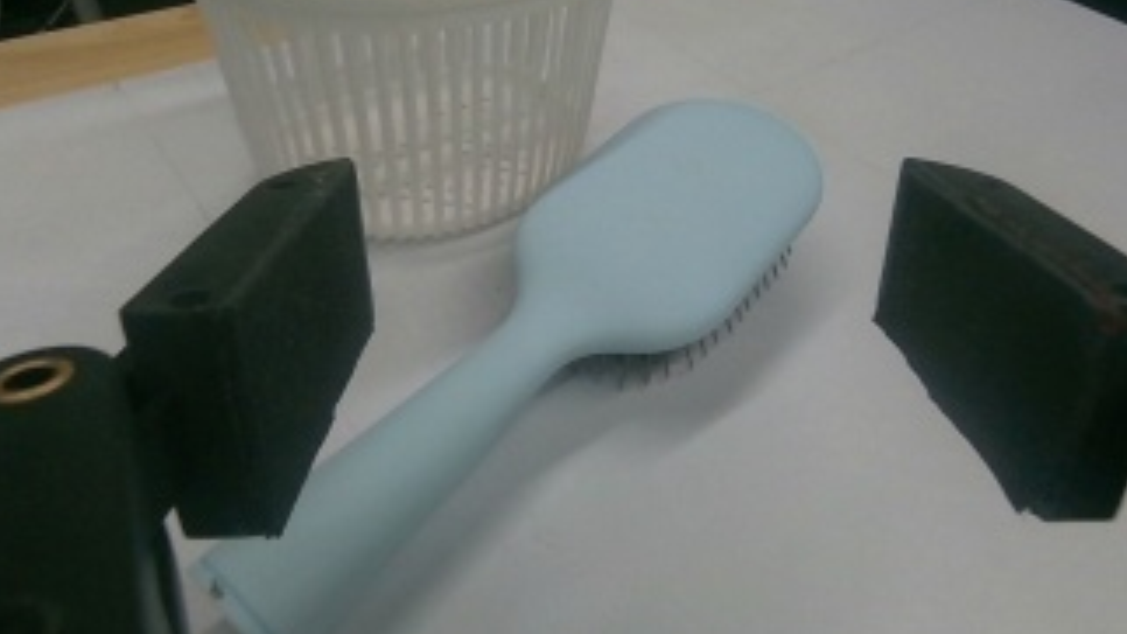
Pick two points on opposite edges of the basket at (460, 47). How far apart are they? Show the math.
Actual span ≈ 12.0 cm
Edge pixels: (215, 38), (603, 38)
Span in pixels = 603 - 215 = 388 px
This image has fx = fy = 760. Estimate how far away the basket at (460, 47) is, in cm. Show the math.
Depth = focal length · actual span / span in pixels = 760 · 12.0 / 388 = 23.5 cm
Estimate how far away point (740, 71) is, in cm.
38.5
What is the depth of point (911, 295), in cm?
10.4
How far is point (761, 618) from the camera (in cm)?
18.3
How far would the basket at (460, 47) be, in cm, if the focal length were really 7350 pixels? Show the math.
Depth = focal length · actual span / span in pixels = 7350 · 12.0 / 388 = 227.3 cm
